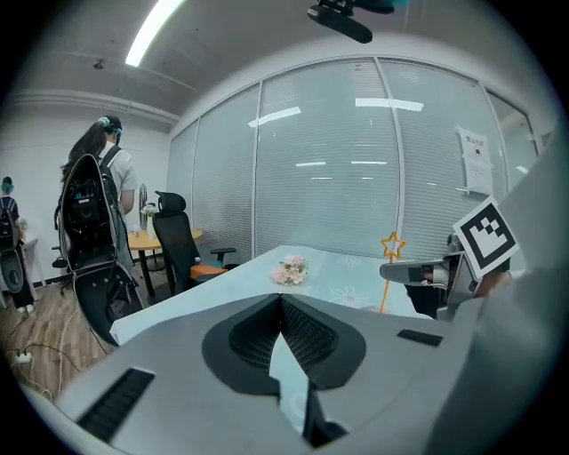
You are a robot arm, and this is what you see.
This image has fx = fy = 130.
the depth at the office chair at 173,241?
Looks like 76.8 centimetres.
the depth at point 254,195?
Looks like 116.2 centimetres.
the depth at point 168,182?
Looks like 203.5 centimetres.
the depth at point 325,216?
Looks like 92.7 centimetres.
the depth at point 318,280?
Looks like 53.5 centimetres.
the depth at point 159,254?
Looks like 184.0 centimetres.
